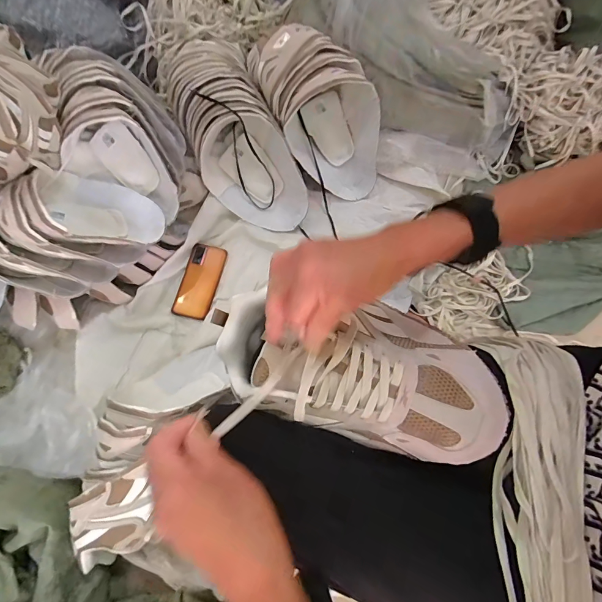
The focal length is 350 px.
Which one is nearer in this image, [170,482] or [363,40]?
[170,482]

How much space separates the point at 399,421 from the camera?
0.308 metres

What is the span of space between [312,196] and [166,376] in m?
0.498

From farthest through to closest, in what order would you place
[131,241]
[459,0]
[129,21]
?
[129,21]
[459,0]
[131,241]

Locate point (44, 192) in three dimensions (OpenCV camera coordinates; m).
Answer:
(-0.468, -0.198, 0.634)

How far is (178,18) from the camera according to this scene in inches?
29.94

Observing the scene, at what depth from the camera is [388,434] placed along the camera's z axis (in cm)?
31.9

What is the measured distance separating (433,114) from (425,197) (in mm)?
170

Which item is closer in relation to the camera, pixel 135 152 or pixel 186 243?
pixel 135 152

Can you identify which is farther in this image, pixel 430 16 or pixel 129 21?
pixel 129 21

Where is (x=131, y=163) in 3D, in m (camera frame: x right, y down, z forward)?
(-0.325, -0.264, 0.668)

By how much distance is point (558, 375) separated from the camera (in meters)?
0.320

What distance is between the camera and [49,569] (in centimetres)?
50.3

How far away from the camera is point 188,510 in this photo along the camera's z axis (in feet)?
0.647

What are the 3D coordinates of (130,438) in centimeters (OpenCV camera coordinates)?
(-24.8, 20.0, 50.7)

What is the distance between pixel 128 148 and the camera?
660mm

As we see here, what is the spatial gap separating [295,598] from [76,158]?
2.519 feet

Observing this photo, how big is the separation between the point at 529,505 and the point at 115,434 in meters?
0.509

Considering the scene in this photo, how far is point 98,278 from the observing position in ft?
2.146

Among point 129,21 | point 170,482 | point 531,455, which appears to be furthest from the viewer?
point 129,21

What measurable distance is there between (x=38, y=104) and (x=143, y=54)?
1.487ft

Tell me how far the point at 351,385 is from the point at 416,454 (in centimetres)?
9.5

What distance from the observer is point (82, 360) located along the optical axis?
68.7 centimetres
